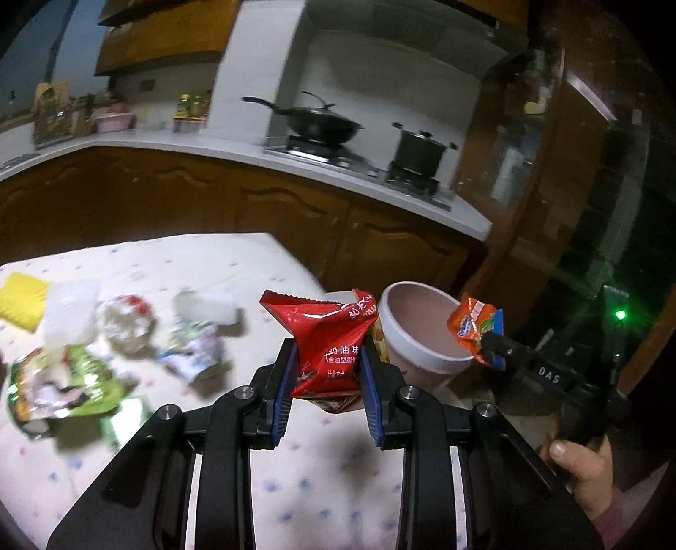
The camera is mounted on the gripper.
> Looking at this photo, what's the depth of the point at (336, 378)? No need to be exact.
Maybe 11 cm.
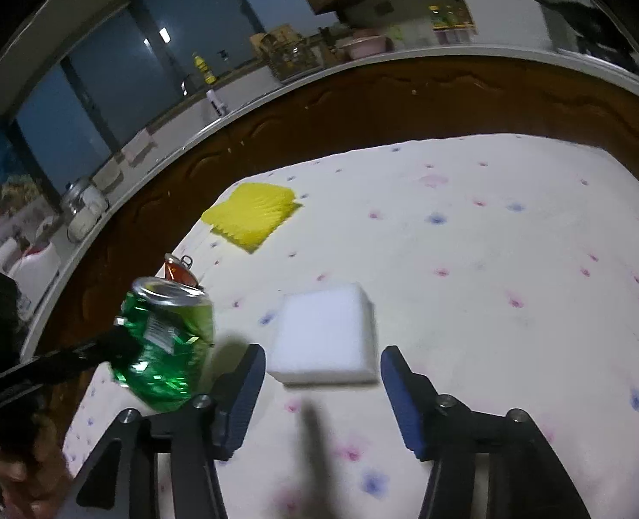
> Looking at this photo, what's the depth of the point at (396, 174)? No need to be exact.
Maybe 28 cm.
